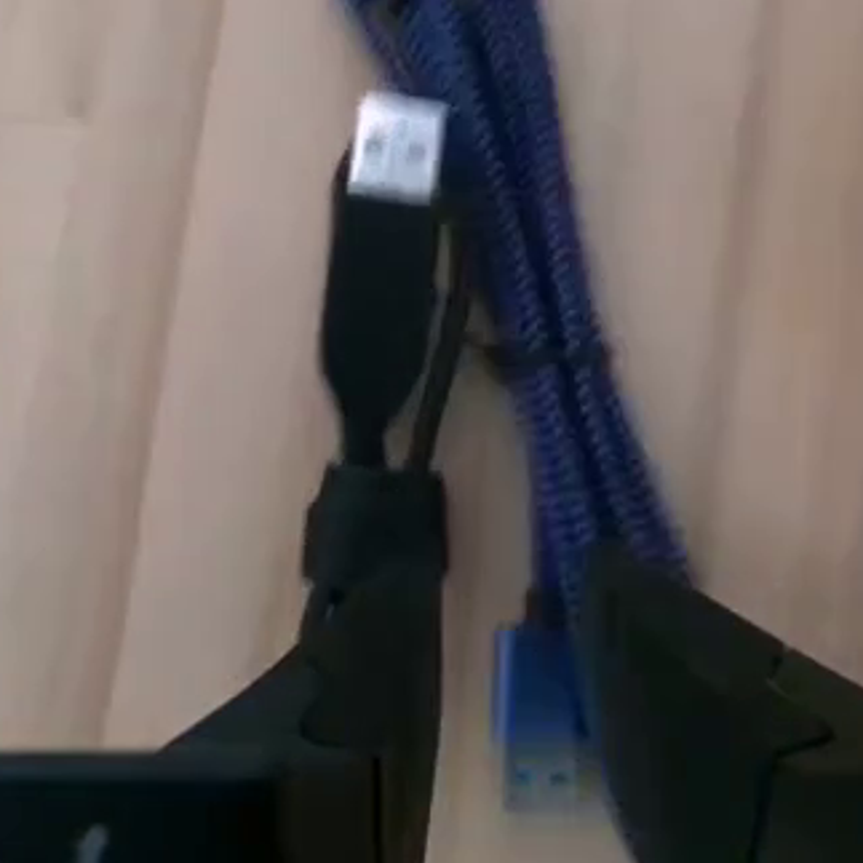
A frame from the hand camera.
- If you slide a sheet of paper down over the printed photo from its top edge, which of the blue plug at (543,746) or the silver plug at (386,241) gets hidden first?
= the silver plug
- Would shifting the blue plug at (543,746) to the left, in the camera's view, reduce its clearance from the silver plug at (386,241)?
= yes
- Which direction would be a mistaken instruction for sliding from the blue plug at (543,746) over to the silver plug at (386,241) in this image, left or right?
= right
